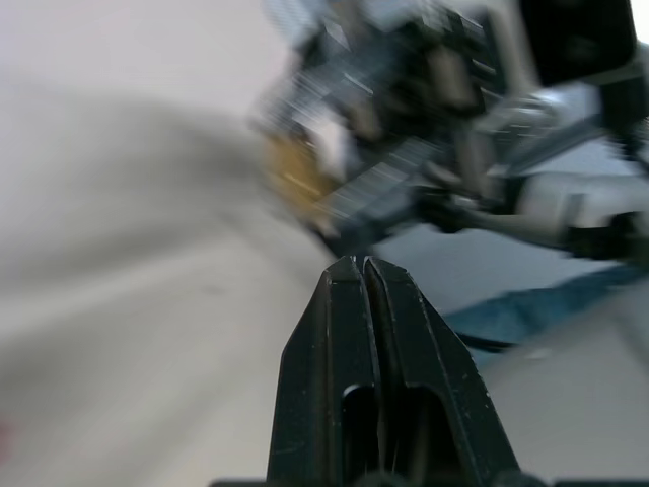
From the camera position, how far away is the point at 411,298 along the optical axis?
0.244 ft

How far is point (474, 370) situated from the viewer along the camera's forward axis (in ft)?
0.206

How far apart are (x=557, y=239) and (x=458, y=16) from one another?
0.216m

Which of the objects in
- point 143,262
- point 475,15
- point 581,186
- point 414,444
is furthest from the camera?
point 581,186

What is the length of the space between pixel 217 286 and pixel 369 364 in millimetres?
175

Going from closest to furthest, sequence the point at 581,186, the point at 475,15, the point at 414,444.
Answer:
the point at 414,444, the point at 475,15, the point at 581,186

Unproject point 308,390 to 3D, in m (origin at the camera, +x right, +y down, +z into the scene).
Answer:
(-0.002, 0.022, 0.061)

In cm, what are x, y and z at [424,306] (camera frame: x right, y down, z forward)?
(1.8, 1.1, 7.2)

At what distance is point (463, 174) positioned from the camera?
5.68 inches

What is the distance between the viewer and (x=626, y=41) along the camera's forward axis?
0.422 ft

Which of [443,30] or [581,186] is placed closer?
[443,30]

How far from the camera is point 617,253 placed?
263mm

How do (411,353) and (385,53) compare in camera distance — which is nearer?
(411,353)

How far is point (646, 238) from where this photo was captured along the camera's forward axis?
24.7 cm

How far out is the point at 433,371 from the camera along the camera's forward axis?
62mm

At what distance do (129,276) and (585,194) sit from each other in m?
0.292

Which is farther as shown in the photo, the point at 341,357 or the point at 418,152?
the point at 418,152

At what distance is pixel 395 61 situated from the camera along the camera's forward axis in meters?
0.133

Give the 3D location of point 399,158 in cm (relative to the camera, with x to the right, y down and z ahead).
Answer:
(2.7, -3.1, 14.3)

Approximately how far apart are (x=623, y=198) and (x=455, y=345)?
0.268m

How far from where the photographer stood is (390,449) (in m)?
0.065

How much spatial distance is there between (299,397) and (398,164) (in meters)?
0.102
